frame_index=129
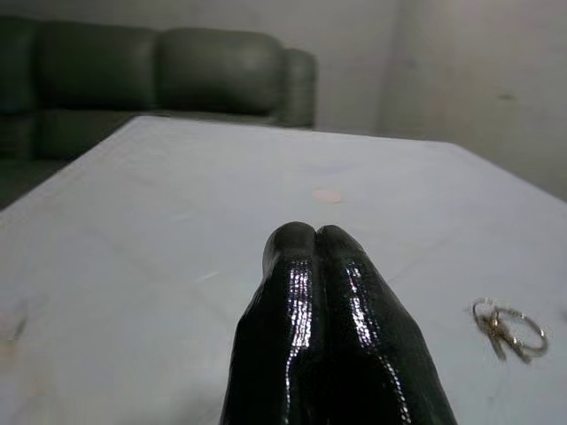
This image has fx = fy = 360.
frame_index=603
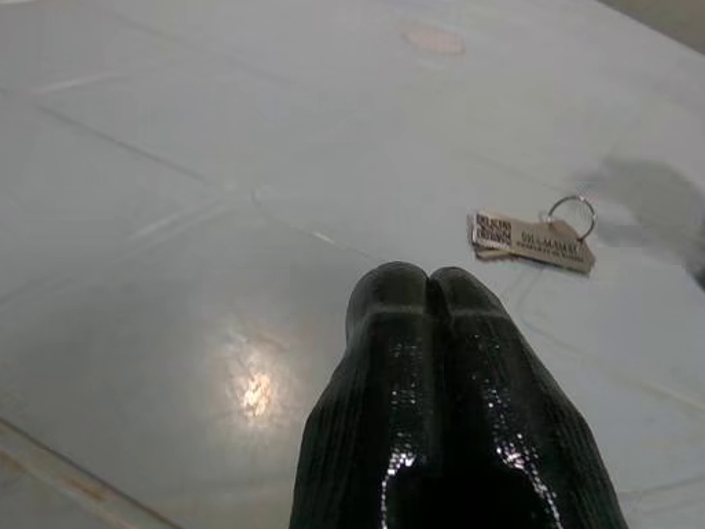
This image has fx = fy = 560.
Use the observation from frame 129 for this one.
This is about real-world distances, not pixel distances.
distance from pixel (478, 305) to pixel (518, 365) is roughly 63 mm
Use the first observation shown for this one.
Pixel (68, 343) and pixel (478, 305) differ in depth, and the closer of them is pixel (68, 343).
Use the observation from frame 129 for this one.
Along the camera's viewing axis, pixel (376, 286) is 69 mm out.
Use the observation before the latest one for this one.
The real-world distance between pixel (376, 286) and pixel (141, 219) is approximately 369 mm.
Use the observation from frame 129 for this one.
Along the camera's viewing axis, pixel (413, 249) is 390 mm out.
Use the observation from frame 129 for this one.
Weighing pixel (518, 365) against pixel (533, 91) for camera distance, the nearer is pixel (518, 365).
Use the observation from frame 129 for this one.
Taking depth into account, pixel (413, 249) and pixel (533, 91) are 706 mm apart.
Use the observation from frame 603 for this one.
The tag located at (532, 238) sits 225 mm from the camera.
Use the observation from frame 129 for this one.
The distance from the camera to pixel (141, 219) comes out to 392 mm.
